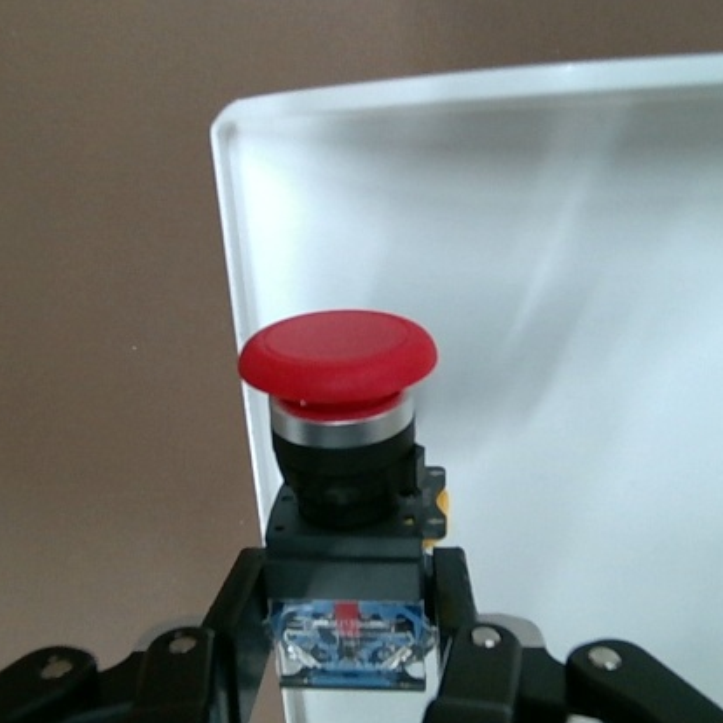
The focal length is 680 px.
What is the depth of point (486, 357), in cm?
24.8
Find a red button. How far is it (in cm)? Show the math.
Location: (334, 364)
Edges: (240, 364), (433, 364)
Apparent size = 433 − 240 = 193 px
Actual size ≈ 3.9 cm
Distance = focal length × actual size ÷ apparent size = 680 × 3.9 ÷ 193 = 13.7 cm
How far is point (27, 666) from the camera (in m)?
0.108
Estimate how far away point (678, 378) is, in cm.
25.0
